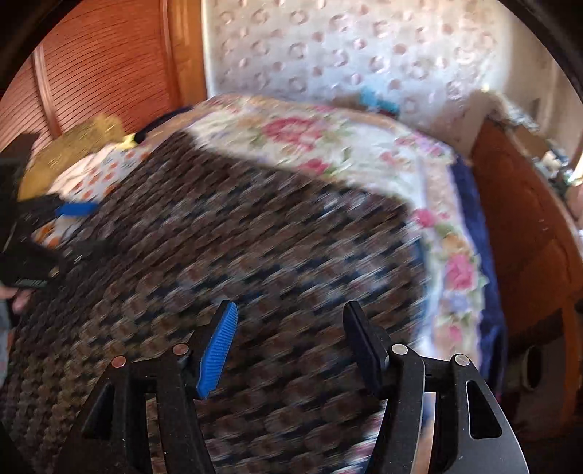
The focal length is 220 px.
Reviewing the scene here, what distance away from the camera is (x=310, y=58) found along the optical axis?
123.7cm

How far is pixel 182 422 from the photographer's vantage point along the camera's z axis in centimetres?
4.2

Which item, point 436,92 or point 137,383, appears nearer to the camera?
point 137,383

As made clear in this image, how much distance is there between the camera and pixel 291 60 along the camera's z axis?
1.291 m

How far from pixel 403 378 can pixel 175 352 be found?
80 mm

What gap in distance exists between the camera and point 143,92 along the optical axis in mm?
711

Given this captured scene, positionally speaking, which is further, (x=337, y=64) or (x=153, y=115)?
(x=337, y=64)

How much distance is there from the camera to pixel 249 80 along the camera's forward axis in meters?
1.514

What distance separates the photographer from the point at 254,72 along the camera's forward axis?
144.7cm

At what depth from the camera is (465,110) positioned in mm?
1048

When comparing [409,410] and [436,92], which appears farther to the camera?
[436,92]

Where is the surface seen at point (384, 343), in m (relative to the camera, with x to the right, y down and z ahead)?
(0.036, 0.037, 0.079)

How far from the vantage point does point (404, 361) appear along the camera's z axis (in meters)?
0.067

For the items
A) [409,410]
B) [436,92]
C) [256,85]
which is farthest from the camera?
[256,85]

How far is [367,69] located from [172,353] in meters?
1.790

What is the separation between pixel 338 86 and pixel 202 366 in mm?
1818

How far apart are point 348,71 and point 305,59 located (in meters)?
0.328

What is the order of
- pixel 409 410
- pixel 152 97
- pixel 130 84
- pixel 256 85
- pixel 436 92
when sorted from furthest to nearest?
pixel 256 85 → pixel 436 92 → pixel 152 97 → pixel 130 84 → pixel 409 410

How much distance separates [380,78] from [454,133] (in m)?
0.675

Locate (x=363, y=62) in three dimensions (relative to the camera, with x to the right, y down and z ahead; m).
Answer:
(0.499, -1.288, 1.142)

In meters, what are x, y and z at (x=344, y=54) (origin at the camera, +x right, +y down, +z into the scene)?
(0.367, -1.352, 1.141)

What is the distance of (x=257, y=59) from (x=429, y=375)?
2031 mm

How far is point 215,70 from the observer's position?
149.0 cm
